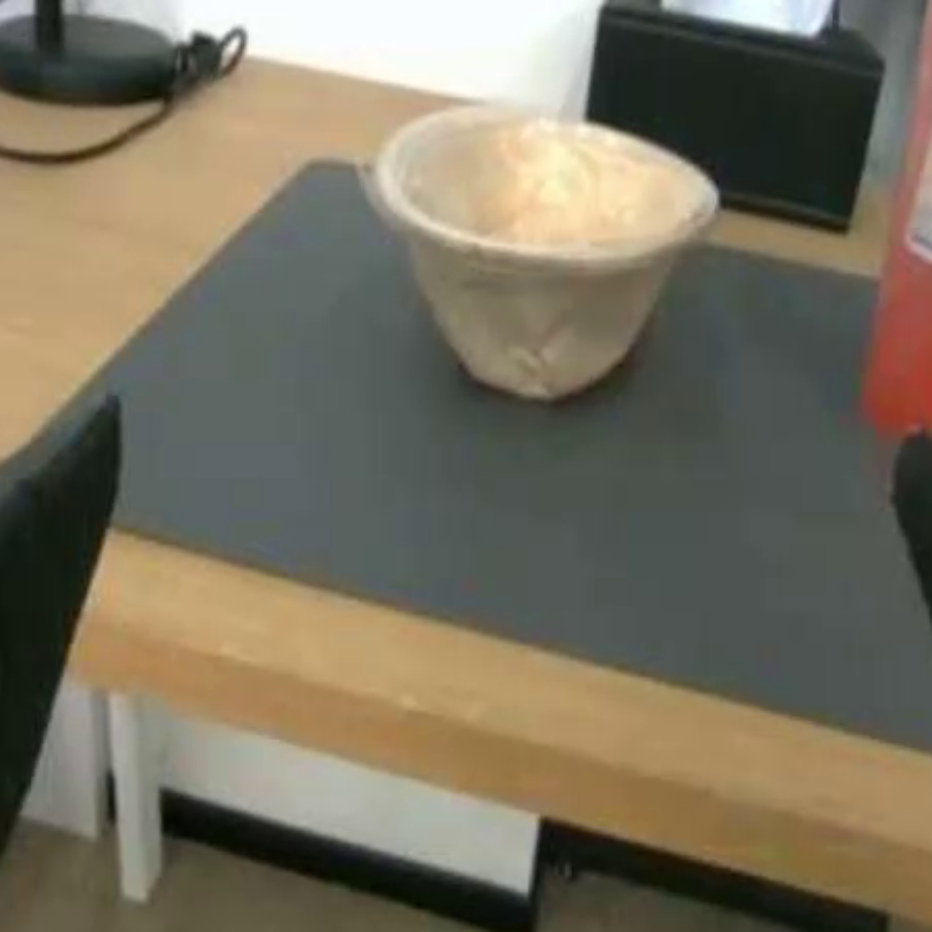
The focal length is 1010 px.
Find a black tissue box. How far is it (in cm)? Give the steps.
Pixel: (771, 112)
Endpoints: (591, 78), (869, 135)
Size in the image = √((869 - 591)² + (135 - 78)²) = 284 px
Actual size ≈ 19.6 cm
Distance = focal length × actual size / size in the image = 1010 × 19.6 / 284 = 69.7 cm
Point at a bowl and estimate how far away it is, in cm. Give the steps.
Pixel: (570, 278)
Endpoints: (385, 144), (650, 314)
Size in the image = √((650 - 385)² + (314 - 144)²) = 315 px
Actual size ≈ 13.1 cm
Distance = focal length × actual size / size in the image = 1010 × 13.1 / 315 = 42.0 cm
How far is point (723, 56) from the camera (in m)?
0.705
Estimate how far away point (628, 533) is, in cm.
37.8
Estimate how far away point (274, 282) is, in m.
0.524
